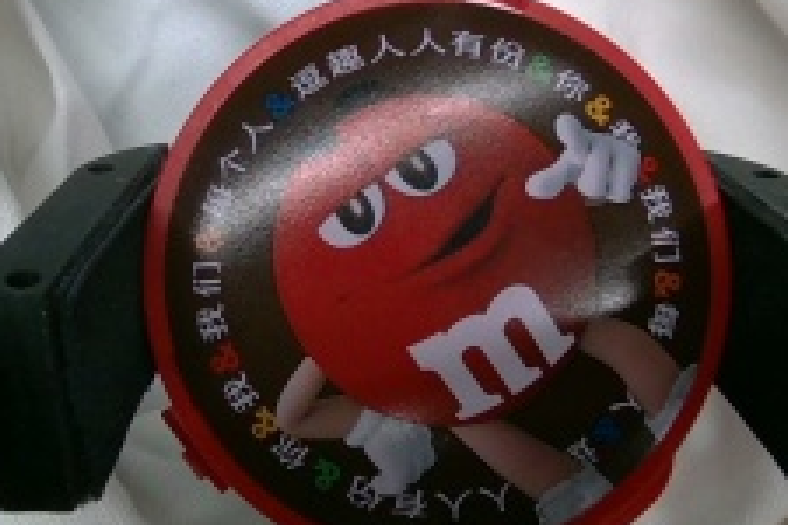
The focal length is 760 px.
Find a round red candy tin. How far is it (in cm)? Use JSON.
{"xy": [439, 267], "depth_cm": 8.0}
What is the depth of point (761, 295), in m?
0.08
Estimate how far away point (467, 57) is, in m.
0.08
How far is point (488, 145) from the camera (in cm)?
8.1
